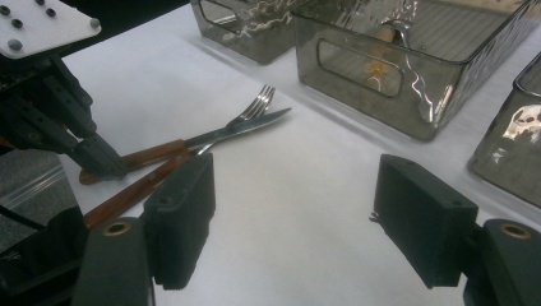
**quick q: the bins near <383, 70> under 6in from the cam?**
No.

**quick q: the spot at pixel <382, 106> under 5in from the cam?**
No.

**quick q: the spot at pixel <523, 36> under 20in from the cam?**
Yes.

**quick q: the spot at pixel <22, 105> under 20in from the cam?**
Yes.

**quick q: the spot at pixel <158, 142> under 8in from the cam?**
No.

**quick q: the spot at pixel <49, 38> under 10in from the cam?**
Yes.

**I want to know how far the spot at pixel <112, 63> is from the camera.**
About 15.8in.

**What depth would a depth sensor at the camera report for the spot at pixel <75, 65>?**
About 16.1in.

